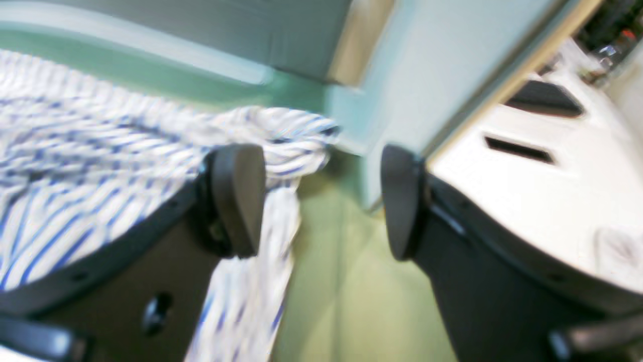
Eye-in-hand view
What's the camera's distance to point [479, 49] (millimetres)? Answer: roughly 214 millimetres
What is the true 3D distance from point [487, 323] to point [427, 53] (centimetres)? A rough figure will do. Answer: roughly 30 centimetres
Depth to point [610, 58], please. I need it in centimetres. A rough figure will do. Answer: roughly 101 centimetres
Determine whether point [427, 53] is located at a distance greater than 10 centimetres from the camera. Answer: yes
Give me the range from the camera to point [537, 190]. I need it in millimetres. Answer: roughly 515 millimetres
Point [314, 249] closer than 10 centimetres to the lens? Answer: no
